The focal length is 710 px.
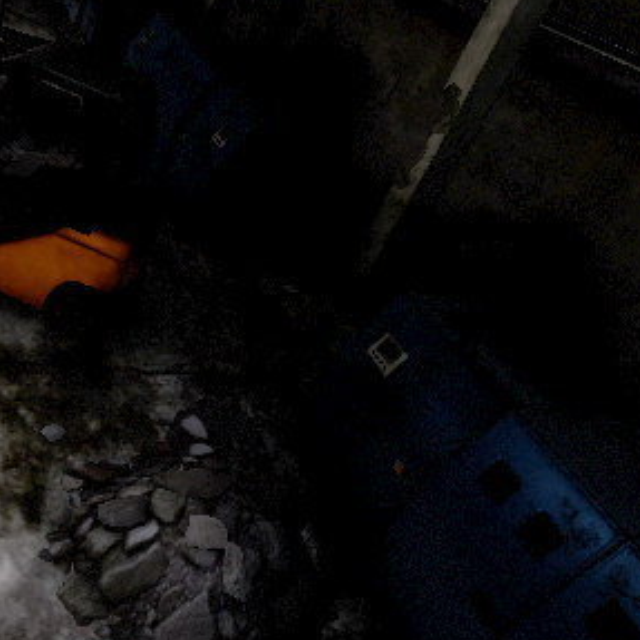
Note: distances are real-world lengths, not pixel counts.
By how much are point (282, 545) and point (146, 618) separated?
1.10 metres

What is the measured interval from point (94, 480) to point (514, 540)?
2.97 meters

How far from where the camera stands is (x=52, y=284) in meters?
6.32

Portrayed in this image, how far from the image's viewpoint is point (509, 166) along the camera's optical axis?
40.8 ft

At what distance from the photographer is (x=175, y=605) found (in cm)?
476

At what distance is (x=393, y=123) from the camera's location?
14.9 meters

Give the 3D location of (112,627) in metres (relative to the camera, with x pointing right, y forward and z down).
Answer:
(-1.35, 4.62, 1.93)

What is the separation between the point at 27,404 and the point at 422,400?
3192mm

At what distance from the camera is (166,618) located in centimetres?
472

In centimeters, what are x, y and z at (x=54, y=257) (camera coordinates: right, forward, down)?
(-243, 618, -58)

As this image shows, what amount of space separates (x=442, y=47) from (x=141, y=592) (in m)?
12.1

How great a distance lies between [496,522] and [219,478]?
6.37 ft

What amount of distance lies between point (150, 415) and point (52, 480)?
1.22 meters

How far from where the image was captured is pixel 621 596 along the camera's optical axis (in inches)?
179

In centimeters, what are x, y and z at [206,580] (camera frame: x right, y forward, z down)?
(-79, 487, 169)

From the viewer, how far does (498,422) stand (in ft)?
17.6

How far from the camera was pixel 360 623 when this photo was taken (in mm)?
5640

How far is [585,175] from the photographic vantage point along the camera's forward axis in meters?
11.3
